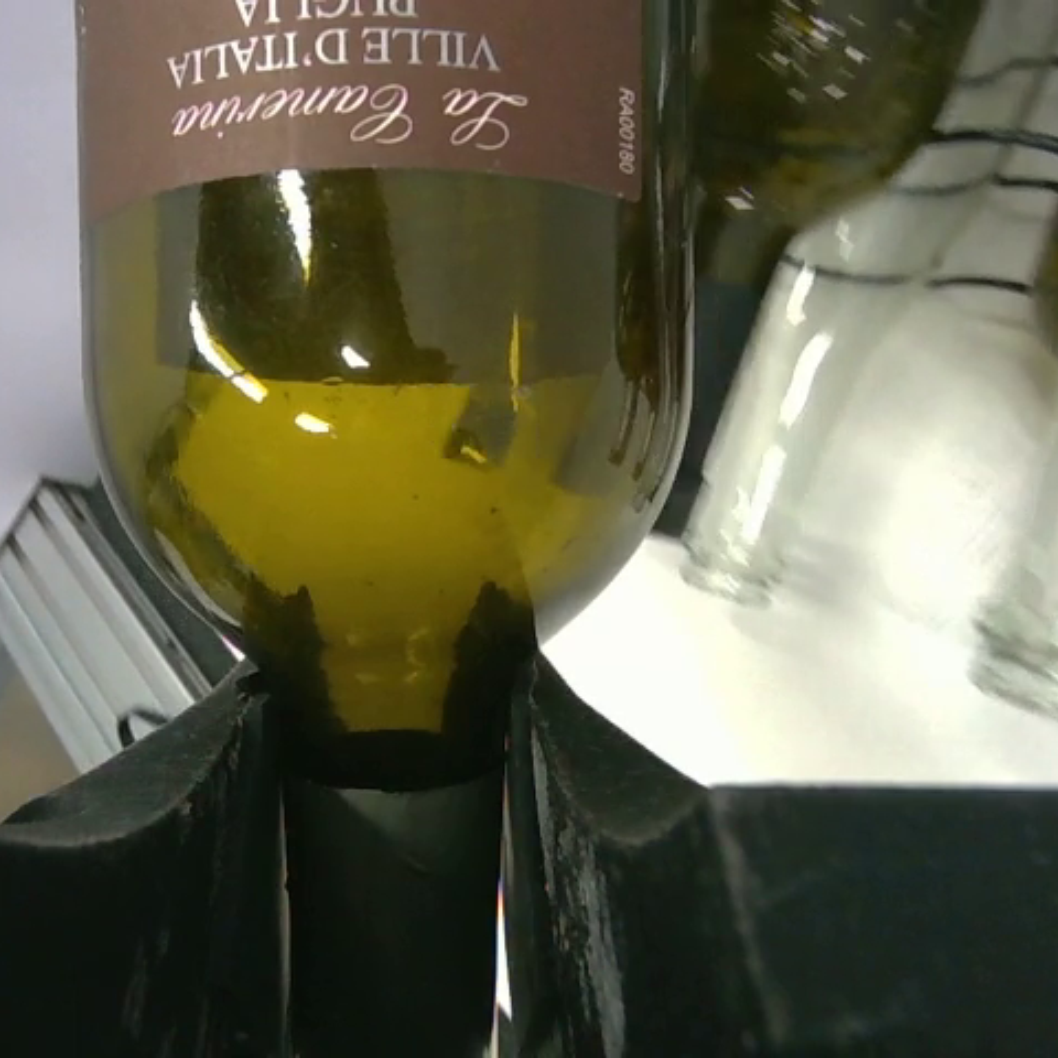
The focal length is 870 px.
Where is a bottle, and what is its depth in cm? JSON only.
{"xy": [386, 236], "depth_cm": 9.0}
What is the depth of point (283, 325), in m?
0.093
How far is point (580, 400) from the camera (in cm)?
10.0
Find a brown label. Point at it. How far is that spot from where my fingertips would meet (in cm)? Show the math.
Where the fingertips would meet: at (404, 648), depth: about 14.9 cm
Brown label: at (201, 89), depth: about 9.2 cm
Forward = object depth - fingertip depth = 9.2 - 14.9 = -5.7 cm
Right of the fingertips: about -2.0 cm
Down from the fingertips: about -6.7 cm
Distance = sqrt(forward^2 + right^2 + down^2) = sqrt((-5.7)^2 + (-2.0)^2 + (-6.7)^2) = 9.0 cm
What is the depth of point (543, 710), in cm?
10.4
